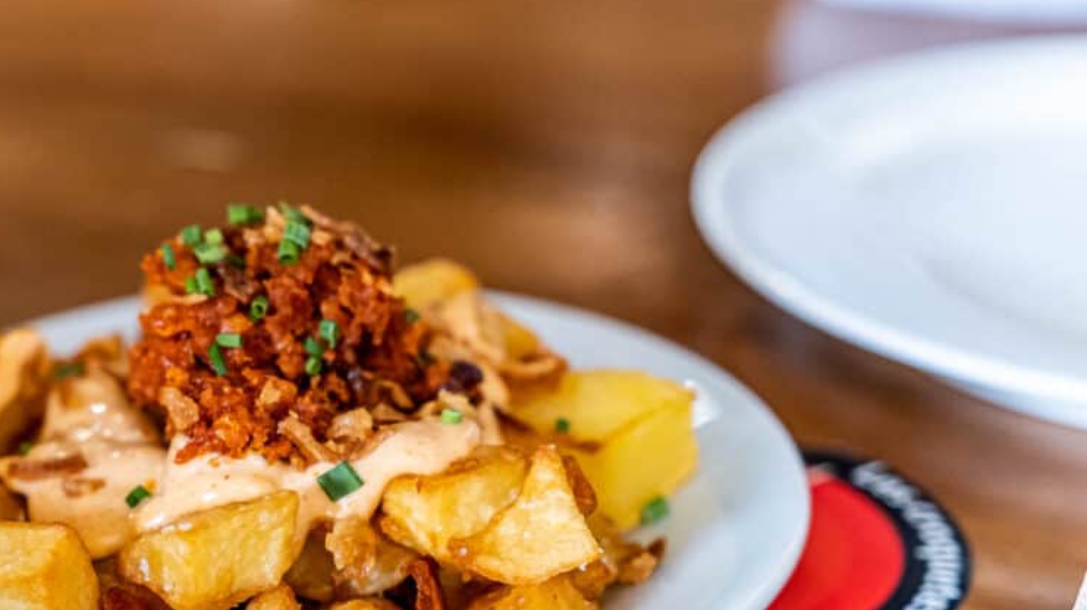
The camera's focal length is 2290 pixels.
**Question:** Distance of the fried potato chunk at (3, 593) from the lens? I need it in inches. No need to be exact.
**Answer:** 17 in.

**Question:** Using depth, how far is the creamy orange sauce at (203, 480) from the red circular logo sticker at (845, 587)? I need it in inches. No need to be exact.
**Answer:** 6 in.

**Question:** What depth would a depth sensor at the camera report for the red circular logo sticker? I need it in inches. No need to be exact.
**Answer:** 20 in.

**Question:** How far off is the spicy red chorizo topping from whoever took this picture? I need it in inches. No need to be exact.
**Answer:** 19 in.

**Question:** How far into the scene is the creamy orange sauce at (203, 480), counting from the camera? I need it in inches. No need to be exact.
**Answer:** 18 in.

